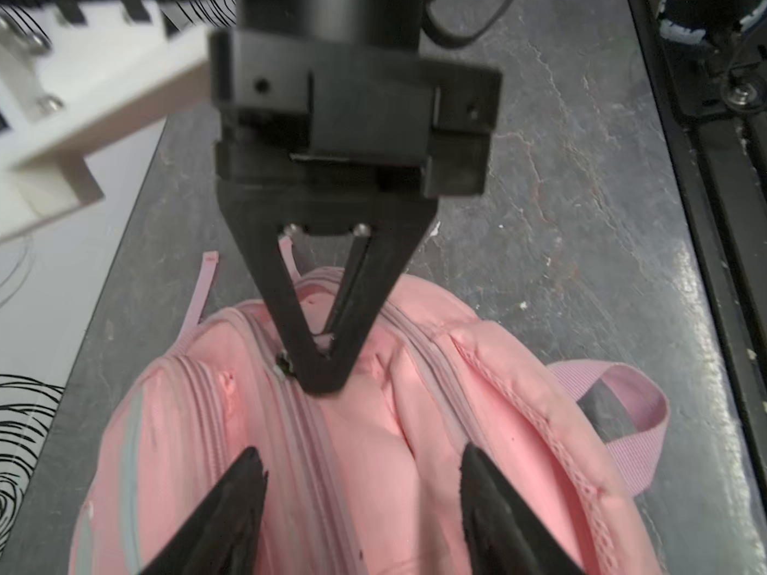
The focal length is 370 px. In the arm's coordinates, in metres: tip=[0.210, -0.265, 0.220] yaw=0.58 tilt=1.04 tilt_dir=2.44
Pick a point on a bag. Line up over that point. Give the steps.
Bag: at (361, 451)
Where the gripper would land: (420, 465)
Gap right in the picture ≈ -0.019 m
Gap up in the picture ≈ 0.005 m
Picture right, in the arm's axes = (cos(yaw), sin(yaw)) = (cos(0.58), sin(0.58)) = (0.836, 0.548)
Picture up, in the arm's axes = (-sin(yaw), cos(yaw)) = (-0.548, 0.836)
Move = gap right × picture right + gap up × picture up = -0.019 × (0.836, 0.548) + 0.005 × (-0.548, 0.836) = (-0.019, -0.006) m
Target = tip + move = (0.210, -0.265) + (-0.019, -0.006) = (0.191, -0.271) m
Distance to move = √((-0.019)² + (-0.006)²) = 0.01992 m
Lined up to begin with (within 0.02 m)? 0.01992 < 0.02, so yes
